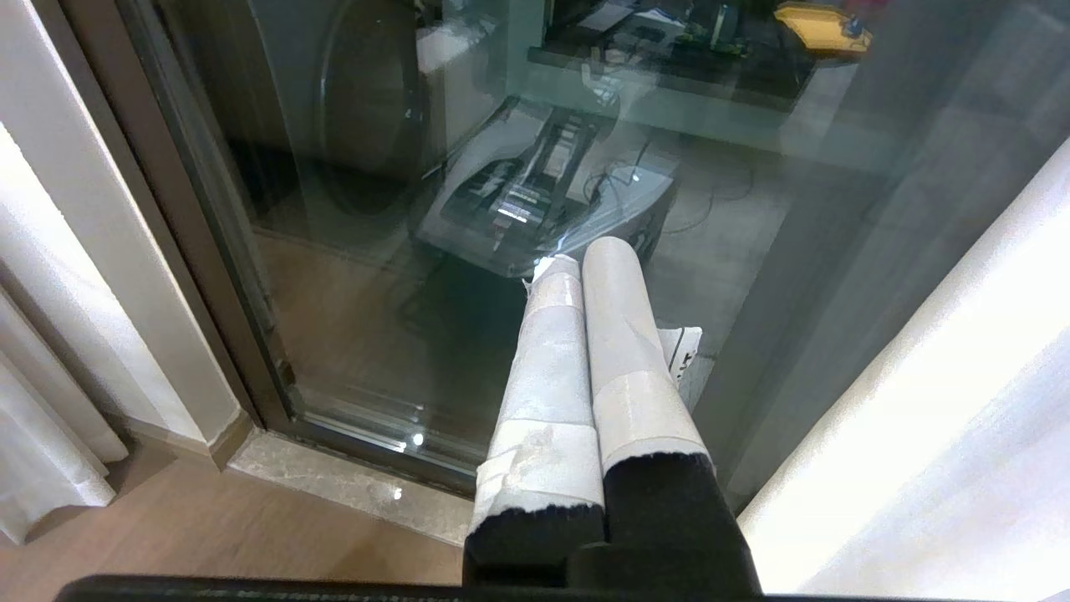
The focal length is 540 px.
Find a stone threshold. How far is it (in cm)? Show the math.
Position in the image: (350, 490)
Edges: (346, 504), (359, 465)
Size in pixels = sqrt((359 - 346)^2 + (504 - 465)^2) = 41 px
Physical size ≈ 7.2 cm
Depth = focal length * physical size / size in pixels = 540 * 7.2 / 41 = 94.8 cm
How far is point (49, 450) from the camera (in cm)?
84.5
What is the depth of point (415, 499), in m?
0.950
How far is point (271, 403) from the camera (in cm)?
99.0
